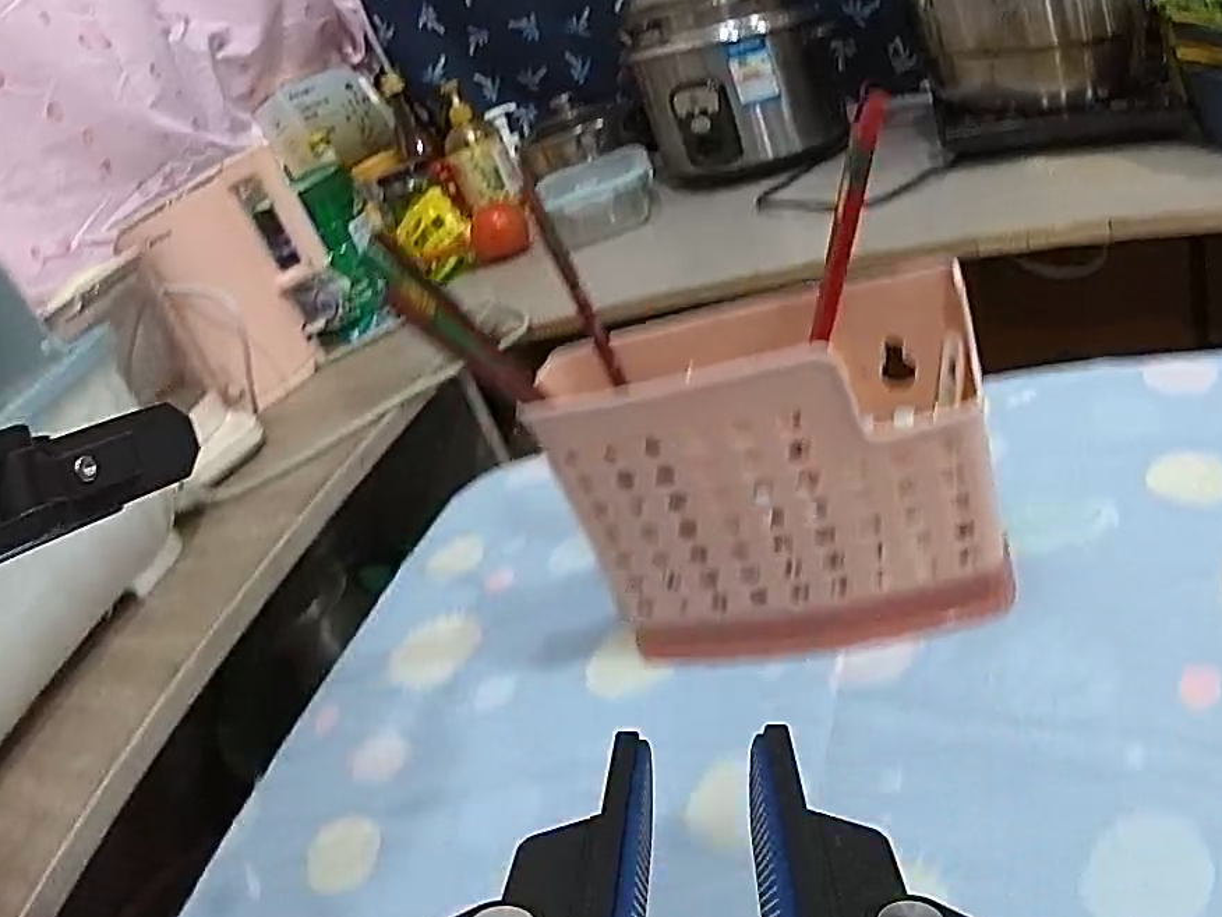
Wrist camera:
Operator: need width of the pink perforated utensil holder near (756, 500)
a) 9cm b) 18cm c) 35cm
Robot: b
Operator: which one is more distant the red chopstick near (872, 109) or the pink perforated utensil holder near (756, 500)
a) the red chopstick b) the pink perforated utensil holder
Robot: b
